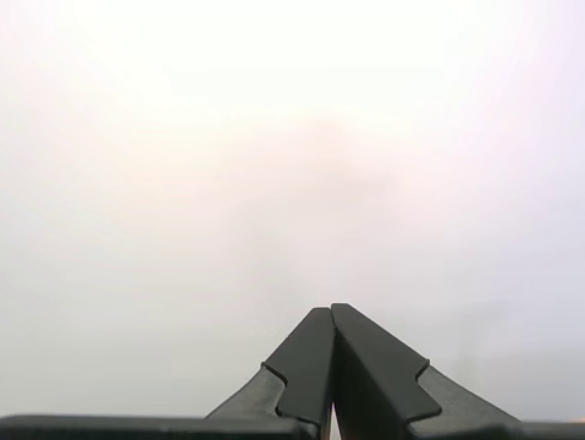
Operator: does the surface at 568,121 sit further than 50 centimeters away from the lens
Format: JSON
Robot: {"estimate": true}
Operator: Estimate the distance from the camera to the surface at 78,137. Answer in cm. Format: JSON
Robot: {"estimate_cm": 88.4}
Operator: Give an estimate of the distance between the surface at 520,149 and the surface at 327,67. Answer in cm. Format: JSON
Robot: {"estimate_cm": 46.8}
